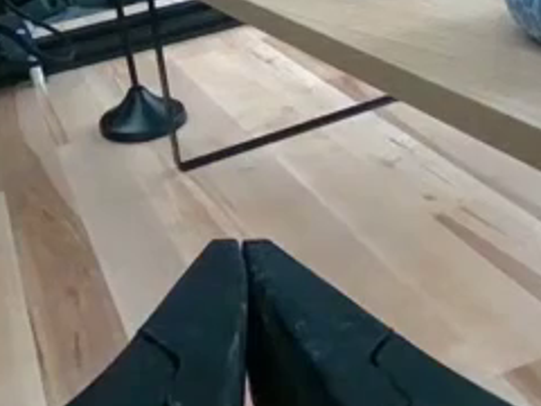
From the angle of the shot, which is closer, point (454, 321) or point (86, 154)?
point (454, 321)

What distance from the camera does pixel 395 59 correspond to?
237mm

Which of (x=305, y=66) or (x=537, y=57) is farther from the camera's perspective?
(x=305, y=66)

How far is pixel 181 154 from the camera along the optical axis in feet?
1.702

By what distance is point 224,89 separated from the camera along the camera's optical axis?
617 millimetres

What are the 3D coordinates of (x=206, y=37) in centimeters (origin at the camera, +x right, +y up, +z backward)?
(-6.8, 17.2, -74.5)

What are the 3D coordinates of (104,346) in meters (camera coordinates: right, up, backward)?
(-0.080, -0.069, -0.351)

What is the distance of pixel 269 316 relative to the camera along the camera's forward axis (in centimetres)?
8.4

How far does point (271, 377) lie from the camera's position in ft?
0.279

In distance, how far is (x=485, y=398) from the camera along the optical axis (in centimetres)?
6.6

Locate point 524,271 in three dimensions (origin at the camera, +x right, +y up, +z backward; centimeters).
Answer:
(12.0, -3.2, -37.1)

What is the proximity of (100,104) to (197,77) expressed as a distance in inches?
3.56

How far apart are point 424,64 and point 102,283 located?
0.760 feet

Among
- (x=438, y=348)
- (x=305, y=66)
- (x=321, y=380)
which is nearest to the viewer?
(x=321, y=380)

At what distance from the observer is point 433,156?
479 mm

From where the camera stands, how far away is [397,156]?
0.484 metres

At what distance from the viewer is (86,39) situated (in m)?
0.739

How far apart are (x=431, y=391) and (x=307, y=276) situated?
0.030 m

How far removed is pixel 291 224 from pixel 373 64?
19.4cm

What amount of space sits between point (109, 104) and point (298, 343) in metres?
0.568

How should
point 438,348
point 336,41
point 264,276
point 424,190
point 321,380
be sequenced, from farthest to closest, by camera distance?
point 424,190 > point 438,348 > point 336,41 > point 264,276 > point 321,380

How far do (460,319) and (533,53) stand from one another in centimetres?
15.3

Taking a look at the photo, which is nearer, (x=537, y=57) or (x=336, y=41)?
(x=537, y=57)
